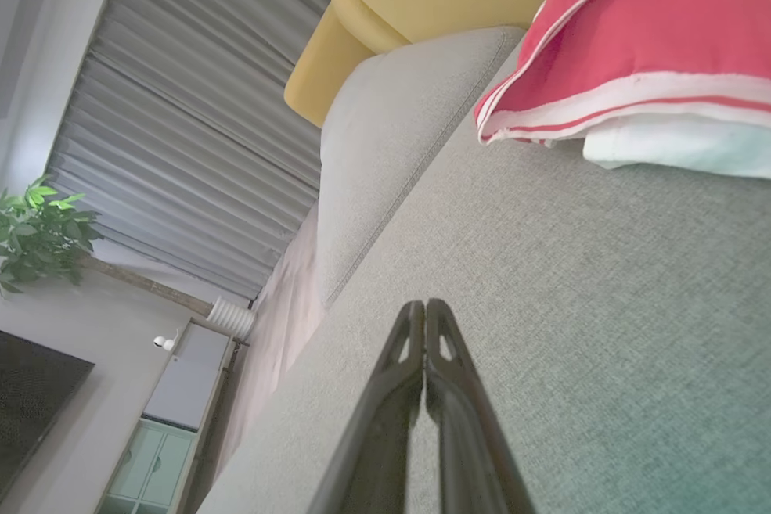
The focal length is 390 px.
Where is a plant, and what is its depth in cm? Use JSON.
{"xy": [39, 233], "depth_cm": 254.2}
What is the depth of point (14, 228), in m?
2.451
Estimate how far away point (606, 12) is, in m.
0.164
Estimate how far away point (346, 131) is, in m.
1.120
